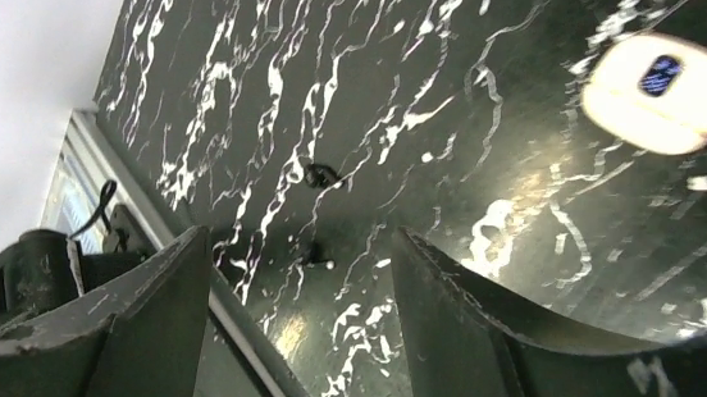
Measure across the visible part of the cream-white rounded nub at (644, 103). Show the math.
Actual size ~ 5.1 cm
Edges: (644, 33), (644, 147)
Apparent size = 147 - 33 = 114 px
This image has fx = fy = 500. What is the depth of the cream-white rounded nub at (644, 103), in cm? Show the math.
Distance = focal length * actual size / apparent size = 500 * 5.1 / 114 = 22.4 cm
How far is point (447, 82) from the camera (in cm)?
30.5
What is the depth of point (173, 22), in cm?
53.4
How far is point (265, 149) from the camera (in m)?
0.419
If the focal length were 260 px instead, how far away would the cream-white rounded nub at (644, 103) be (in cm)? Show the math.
Distance = focal length * actual size / apparent size = 260 * 5.1 / 114 = 11.6 cm
